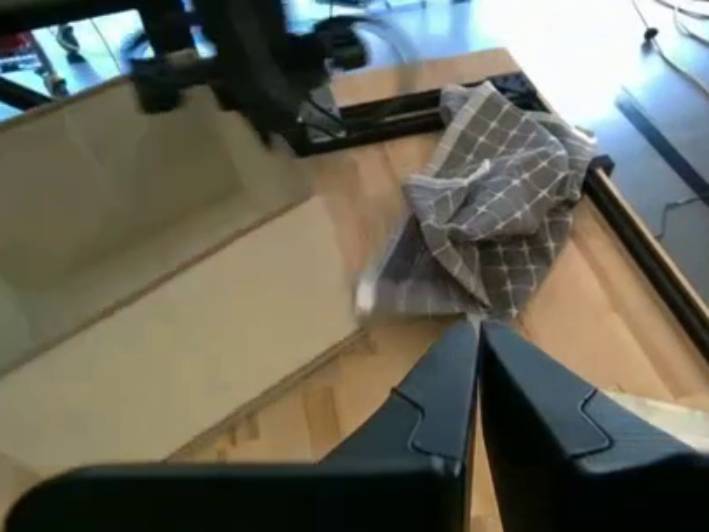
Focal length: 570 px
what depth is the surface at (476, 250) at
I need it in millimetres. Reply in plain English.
Measured from the camera, the surface at (476, 250) is 609 millimetres away.

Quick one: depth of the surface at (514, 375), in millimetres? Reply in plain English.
The range from the camera to the surface at (514, 375) is 78 millimetres.

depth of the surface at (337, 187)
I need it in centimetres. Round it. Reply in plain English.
Relative to the camera, the surface at (337, 187) sits at a depth of 76 centimetres.

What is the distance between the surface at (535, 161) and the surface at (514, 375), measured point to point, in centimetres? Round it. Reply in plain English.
The surface at (535, 161) and the surface at (514, 375) are 64 centimetres apart.

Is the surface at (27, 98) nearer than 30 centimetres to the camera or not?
No.

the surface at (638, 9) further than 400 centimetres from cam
No.

